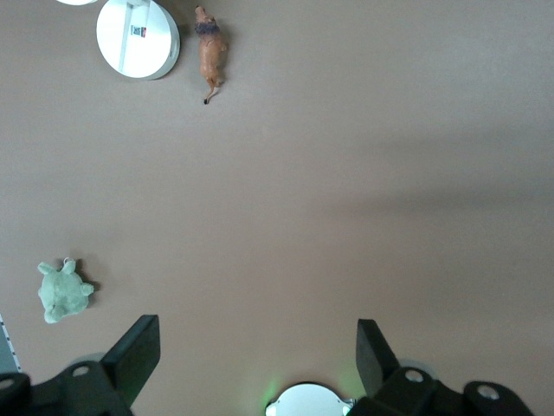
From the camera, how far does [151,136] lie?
0.579 meters

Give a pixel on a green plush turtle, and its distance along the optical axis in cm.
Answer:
(63, 292), 63.3 cm

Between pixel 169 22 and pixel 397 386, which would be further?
pixel 169 22

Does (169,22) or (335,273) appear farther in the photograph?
(335,273)

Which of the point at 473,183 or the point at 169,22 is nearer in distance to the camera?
the point at 169,22

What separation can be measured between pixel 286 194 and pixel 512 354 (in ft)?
1.743

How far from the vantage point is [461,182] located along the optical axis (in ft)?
1.824

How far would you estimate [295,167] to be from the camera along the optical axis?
57.3 cm

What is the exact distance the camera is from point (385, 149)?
1.810ft

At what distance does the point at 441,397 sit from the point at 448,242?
54.6cm

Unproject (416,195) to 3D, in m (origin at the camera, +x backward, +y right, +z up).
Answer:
(-0.568, 0.233, 0.028)

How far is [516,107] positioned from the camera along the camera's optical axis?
517mm

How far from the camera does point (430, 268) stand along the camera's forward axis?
603 millimetres

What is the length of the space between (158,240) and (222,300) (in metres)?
0.168

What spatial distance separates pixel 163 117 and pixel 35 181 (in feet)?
0.929

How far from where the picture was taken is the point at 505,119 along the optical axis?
0.523 m

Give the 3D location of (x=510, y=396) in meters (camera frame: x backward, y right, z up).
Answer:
(-0.095, 0.066, -0.053)

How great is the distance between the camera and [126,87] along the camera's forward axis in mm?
560
